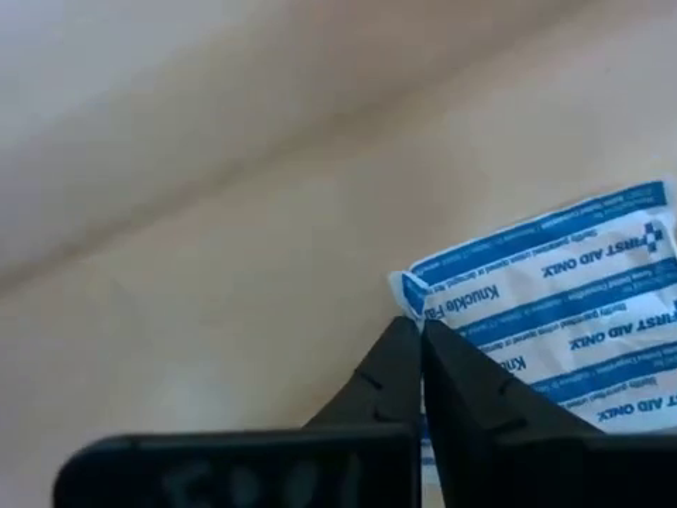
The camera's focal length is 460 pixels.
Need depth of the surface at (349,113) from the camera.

approx. 107 mm

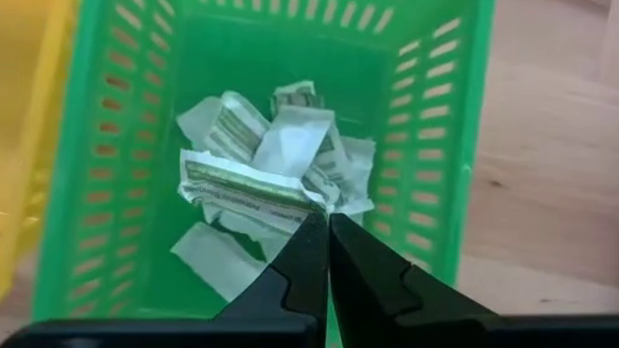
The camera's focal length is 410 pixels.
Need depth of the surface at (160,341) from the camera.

approx. 35 mm

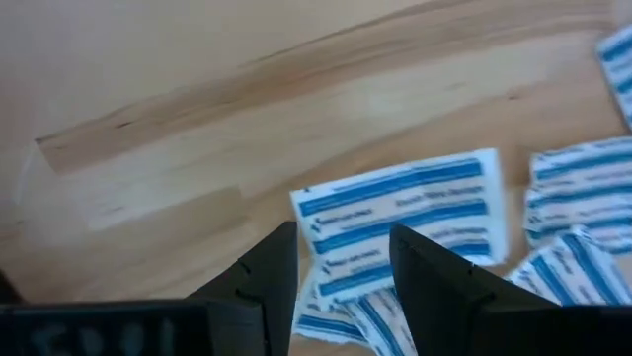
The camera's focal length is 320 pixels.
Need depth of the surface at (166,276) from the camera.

approx. 148 mm

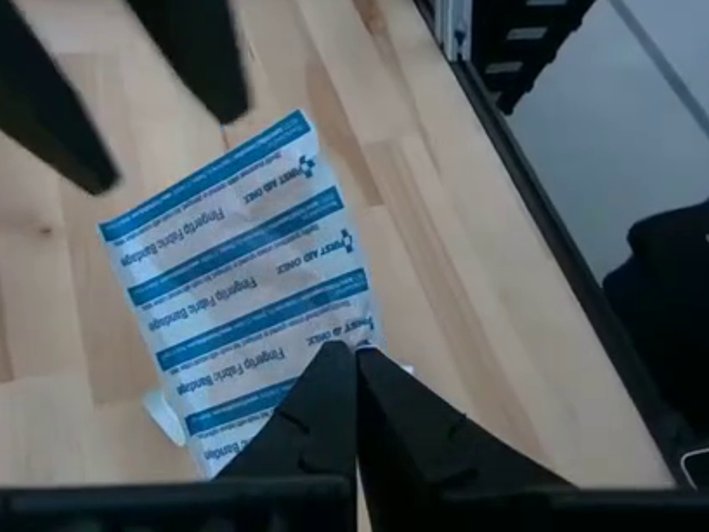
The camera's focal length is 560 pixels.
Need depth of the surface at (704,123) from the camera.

approx. 1615 mm

